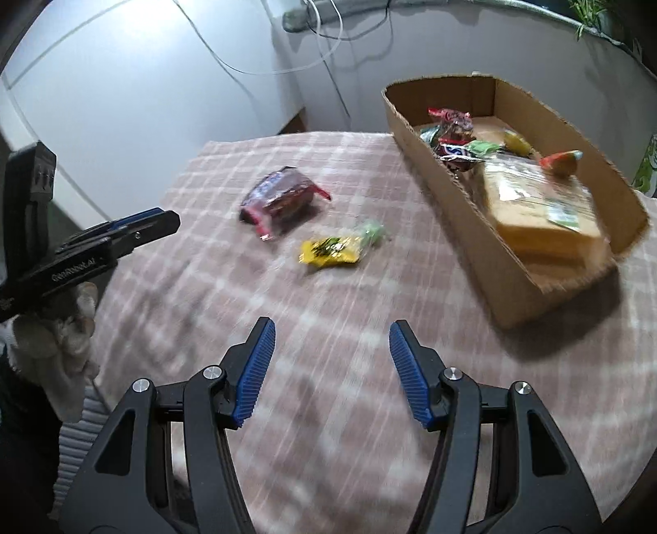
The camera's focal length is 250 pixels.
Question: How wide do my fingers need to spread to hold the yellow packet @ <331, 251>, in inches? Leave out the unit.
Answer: 0.9

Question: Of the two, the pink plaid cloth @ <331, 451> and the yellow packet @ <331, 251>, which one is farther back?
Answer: yellow packet

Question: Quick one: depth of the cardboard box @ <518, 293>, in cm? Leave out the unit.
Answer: 9.8

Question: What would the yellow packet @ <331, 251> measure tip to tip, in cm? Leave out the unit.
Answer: 4.7

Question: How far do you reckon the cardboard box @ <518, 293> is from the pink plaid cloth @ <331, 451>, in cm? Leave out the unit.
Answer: 13.6

